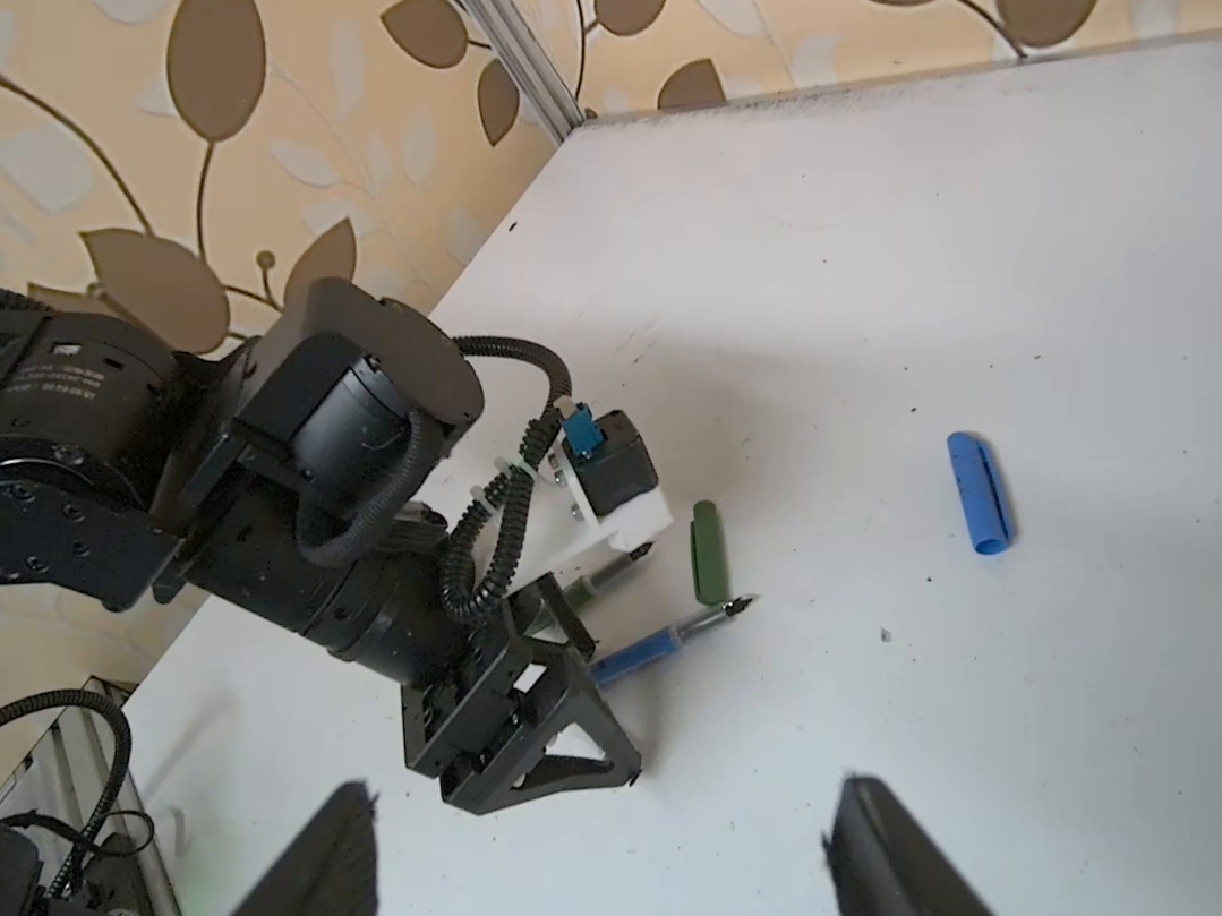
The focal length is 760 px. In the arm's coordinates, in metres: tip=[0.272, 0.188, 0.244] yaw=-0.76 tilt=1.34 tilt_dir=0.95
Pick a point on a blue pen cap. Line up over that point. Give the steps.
Blue pen cap: at (991, 530)
Going straight down, the gripper lands: below the picture
Gap right in the picture ~ 0.066 m
Gap up in the picture ~ 0.166 m
Picture right, in the arm's axes = (cos(yaw), sin(yaw)) = (cos(-0.76), sin(-0.76)) = (0.725, -0.689)
Picture up, in the arm's axes = (-sin(yaw), cos(yaw)) = (0.689, 0.725)
Move = gap right * picture right + gap up * picture up = 0.066 * (0.725, -0.689) + 0.166 * (0.689, 0.725) = (0.162, 0.075) m
Target = tip + move = (0.272, 0.188) + (0.162, 0.075) = (0.434, 0.263) m
Distance to move = sqrt(0.162**2 + 0.075**2) = 0.179 m
Lined up before the move (within 0.02 m)? 0.179 >= 0.02, so no
